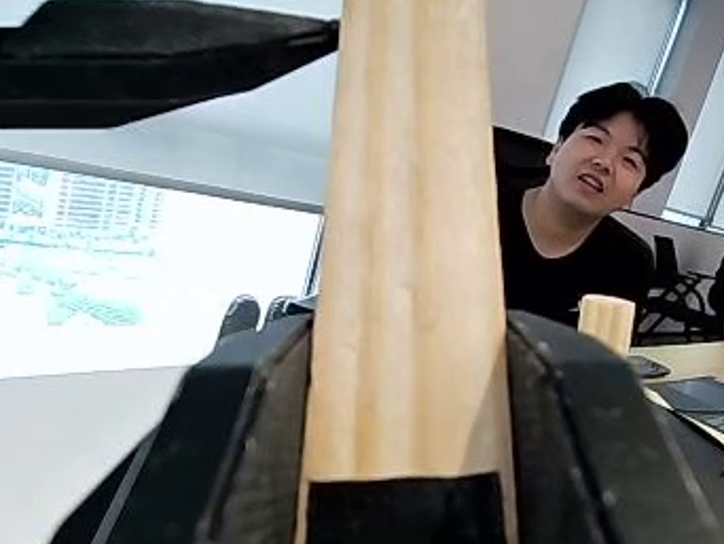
Length of the straight line joining the spot at pixel (106,379) and the loose crossbar @ (407,168)? Answer: ~532 mm
Along the viewing direction, how far away is the spot at pixel (553,428)? Answer: ~67 mm
How far does the camera sit from the loose crossbar @ (407,168)? Answer: ~108 mm
Now determine: the spot at pixel (106,379) or the spot at pixel (339,371), which is farther from the camera? Answer: The spot at pixel (106,379)
If you measured straight from the spot at pixel (339,371) to the spot at pixel (716,363) with a ruler, what would you get? Answer: ~1450 mm
Find the real distance, not the image one, between the spot at pixel (581,447) and the spot at pixel (456,132). Answer: ~65 mm
Which object, the spot at pixel (682,470) or the spot at pixel (716,363), has more distance to the camera? Answer: The spot at pixel (716,363)
In this picture, how far from the camera is the spot at pixel (456,132)? Answer: ~110 mm
